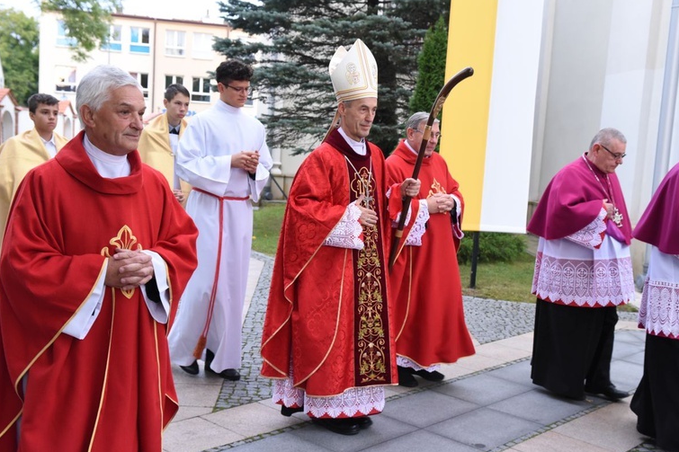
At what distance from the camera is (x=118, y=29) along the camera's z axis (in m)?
48.8

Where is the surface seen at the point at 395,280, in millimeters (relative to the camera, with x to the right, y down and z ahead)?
(438, 431, 5336)

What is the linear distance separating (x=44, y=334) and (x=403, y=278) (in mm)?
3298

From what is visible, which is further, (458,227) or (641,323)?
(458,227)

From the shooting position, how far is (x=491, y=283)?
10.8 m

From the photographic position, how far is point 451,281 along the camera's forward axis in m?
5.57

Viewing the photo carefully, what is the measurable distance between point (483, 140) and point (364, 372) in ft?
16.0

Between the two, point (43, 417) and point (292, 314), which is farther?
point (292, 314)

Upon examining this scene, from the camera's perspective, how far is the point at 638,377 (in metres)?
6.04

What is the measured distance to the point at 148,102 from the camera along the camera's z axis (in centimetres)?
4633

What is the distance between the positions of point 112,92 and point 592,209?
3.64 metres

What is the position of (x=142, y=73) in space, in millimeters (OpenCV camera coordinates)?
(-14367, -11153, 49520)

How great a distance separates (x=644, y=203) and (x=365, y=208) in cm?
831

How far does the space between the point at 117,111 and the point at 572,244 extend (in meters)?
3.78

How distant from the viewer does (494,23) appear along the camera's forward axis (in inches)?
329

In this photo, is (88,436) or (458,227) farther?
(458,227)

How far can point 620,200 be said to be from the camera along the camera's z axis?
5390mm

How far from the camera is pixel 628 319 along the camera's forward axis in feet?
28.4

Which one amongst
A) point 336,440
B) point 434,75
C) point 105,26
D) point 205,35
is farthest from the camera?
point 205,35

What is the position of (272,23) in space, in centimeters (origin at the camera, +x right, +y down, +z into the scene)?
(-150, -451, 1513)

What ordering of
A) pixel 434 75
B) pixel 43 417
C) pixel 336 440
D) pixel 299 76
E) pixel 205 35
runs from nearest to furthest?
pixel 43 417, pixel 336 440, pixel 434 75, pixel 299 76, pixel 205 35

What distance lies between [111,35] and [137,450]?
3028 centimetres

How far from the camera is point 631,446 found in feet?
14.7
